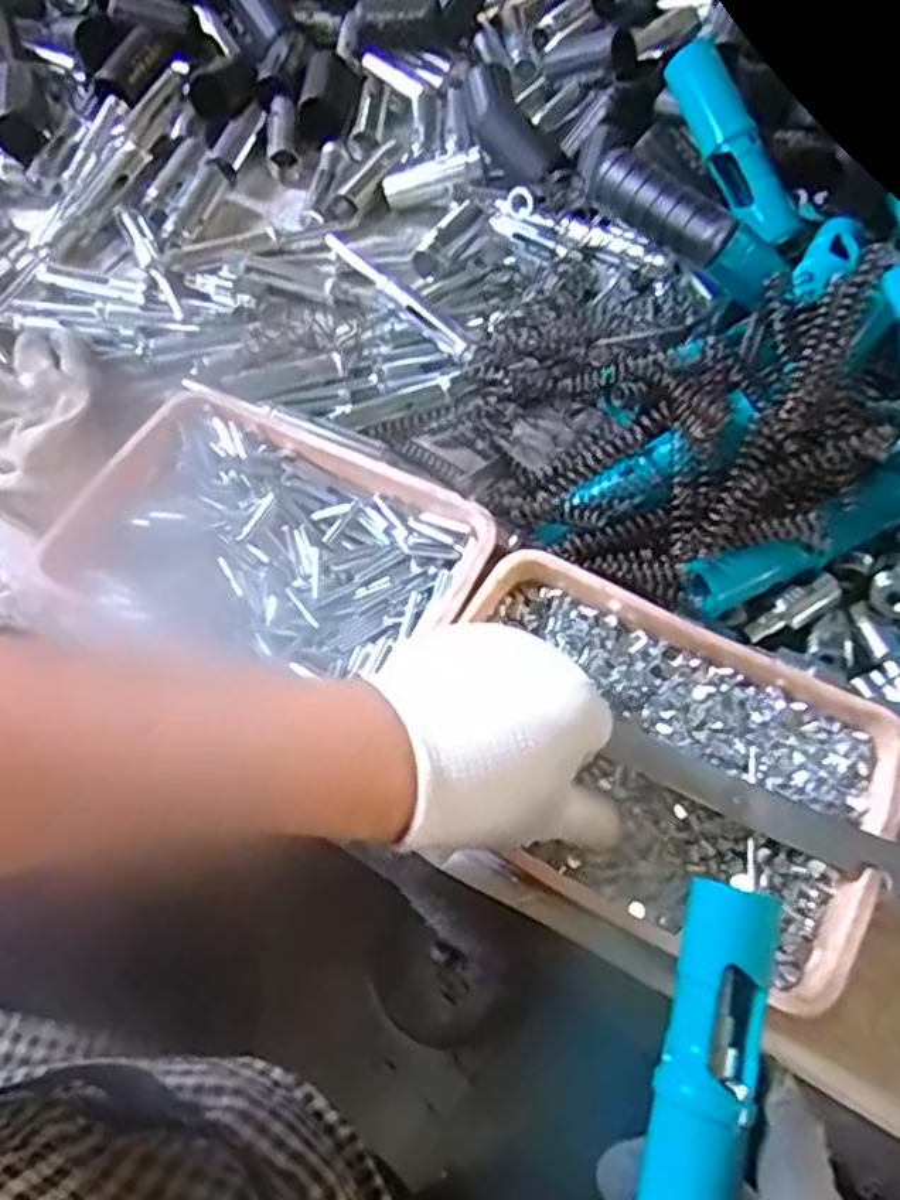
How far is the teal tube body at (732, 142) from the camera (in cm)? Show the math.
Edges: (682, 47), (782, 245)
Physical size ≈ 12.6 cm
Apparent size = sqrt((782 - 682)^2 + (245 - 47)^2) = 222 px
Focal length ≈ 840 px
Depth = focal length * physical size / apparent size = 840 * 12.6 / 222 = 47.7 cm
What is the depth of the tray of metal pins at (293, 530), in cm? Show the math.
Edges: (82, 491), (450, 618)
Physical size ≈ 20.0 cm
Apparent size = sqrt((450 - 82)^2 + (618 - 491)^2) = 389 px
Depth = focal length * physical size / apparent size = 840 * 20.0 / 389 = 43.2 cm
